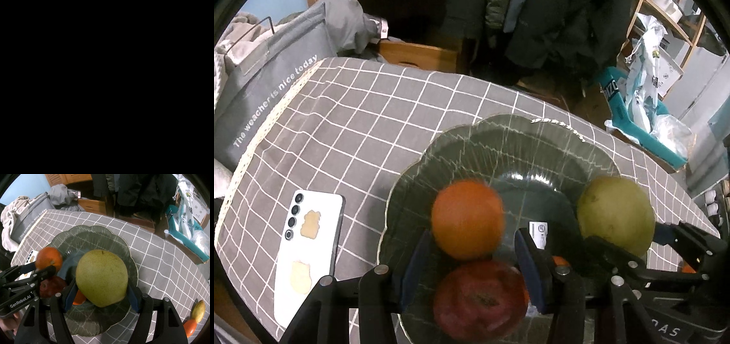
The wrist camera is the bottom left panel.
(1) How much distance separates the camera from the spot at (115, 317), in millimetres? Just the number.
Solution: 123
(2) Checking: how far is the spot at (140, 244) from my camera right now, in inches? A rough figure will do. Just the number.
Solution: 7
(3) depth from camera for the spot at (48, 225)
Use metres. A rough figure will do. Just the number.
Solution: 0.29
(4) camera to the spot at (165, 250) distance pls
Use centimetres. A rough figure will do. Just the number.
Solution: 15
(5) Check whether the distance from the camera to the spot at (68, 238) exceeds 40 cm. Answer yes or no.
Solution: No.
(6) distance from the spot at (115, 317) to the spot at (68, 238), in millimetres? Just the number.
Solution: 226
